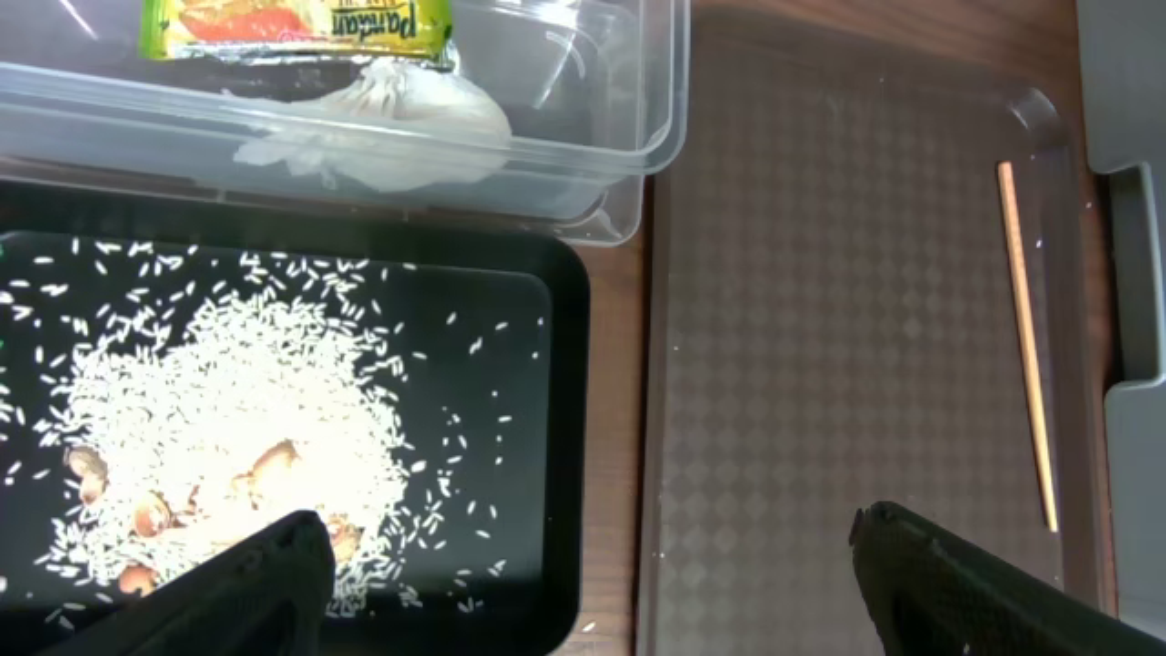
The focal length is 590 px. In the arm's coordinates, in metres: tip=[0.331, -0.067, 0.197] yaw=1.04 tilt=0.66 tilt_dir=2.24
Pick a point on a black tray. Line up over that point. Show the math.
Black tray: at (496, 276)
Spot straight below the gripper: (472, 458)
Error right in the image ≈ 0.009 m
Error up in the image ≈ 0.092 m
Image right, in the arm's axes = (cos(yaw), sin(yaw)) = (cos(1.04), sin(1.04)) = (0.506, 0.862)
Image up, in the arm's axes = (-sin(yaw), cos(yaw)) = (-0.862, 0.506)
Move = error right * image right + error up * image up = 0.009 * (0.506, 0.862) + 0.092 * (-0.862, 0.506) = (-0.075, 0.054) m
Target = tip + move = (0.331, -0.067) + (-0.075, 0.054) = (0.256, -0.013) m
Length of the move = sqrt((-0.075)^2 + 0.054^2) = 0.092 m
Lined up to begin with (within 0.02 m)? 0.092 >= 0.02, so no
